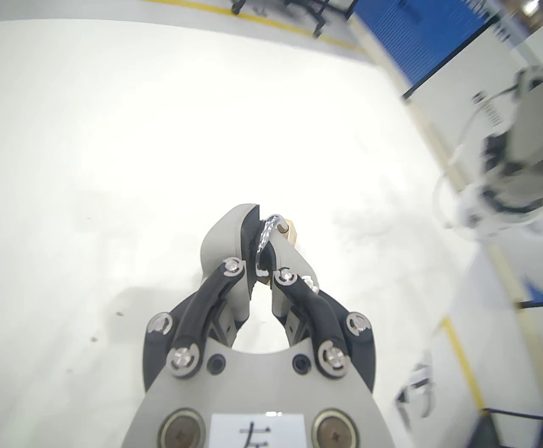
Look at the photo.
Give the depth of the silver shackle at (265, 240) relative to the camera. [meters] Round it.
approx. 0.11 m

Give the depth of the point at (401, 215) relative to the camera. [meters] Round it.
approx. 0.37 m

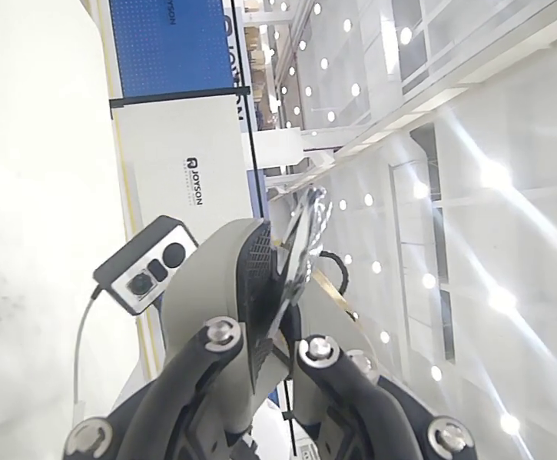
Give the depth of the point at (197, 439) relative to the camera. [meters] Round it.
approx. 0.08 m

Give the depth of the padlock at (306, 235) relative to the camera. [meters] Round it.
approx. 0.12 m

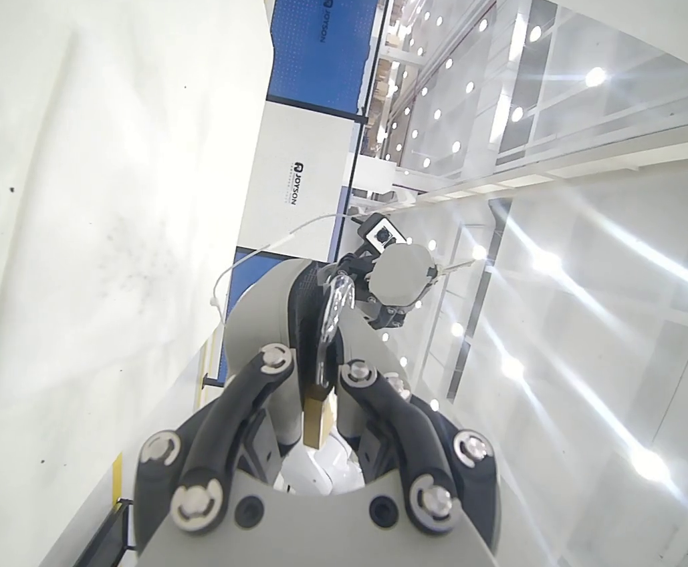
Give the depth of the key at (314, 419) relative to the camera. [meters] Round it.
approx. 0.12 m

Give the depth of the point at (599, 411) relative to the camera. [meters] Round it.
approx. 4.06 m

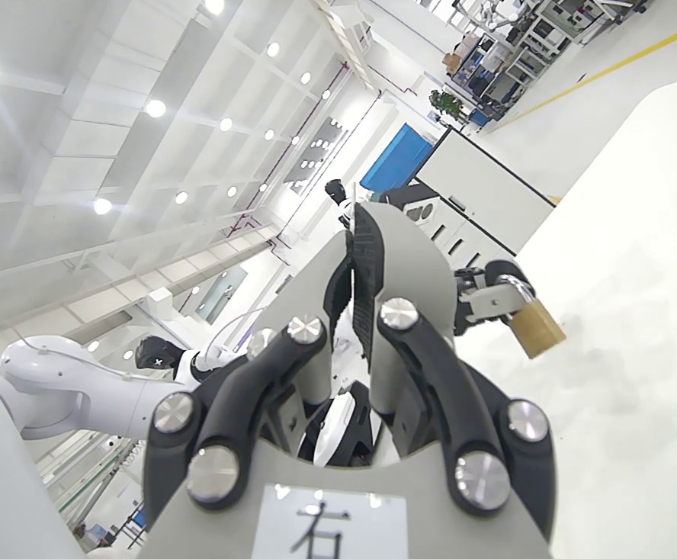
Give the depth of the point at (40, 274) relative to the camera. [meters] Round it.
approx. 3.88 m

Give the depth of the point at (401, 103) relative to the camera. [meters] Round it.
approx. 5.46 m

